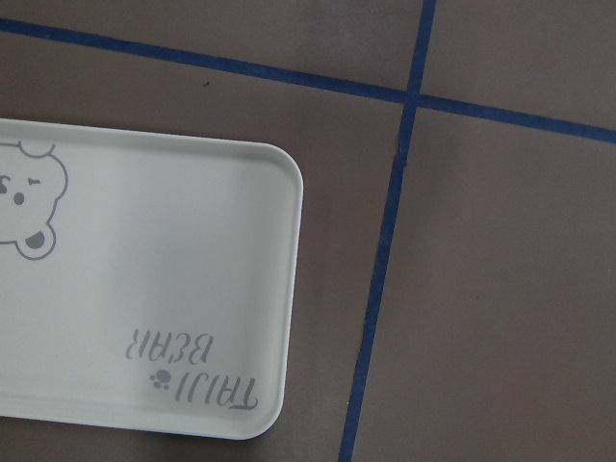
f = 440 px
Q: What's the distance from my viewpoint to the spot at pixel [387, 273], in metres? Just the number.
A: 0.345
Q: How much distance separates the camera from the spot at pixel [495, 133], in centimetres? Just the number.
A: 34.7
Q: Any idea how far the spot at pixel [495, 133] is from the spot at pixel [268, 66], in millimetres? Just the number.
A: 184
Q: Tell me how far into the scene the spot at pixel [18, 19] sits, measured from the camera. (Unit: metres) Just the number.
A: 0.346
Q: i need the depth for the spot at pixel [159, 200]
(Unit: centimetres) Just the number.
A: 34.3
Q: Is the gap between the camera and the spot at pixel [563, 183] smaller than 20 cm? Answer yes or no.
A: No.
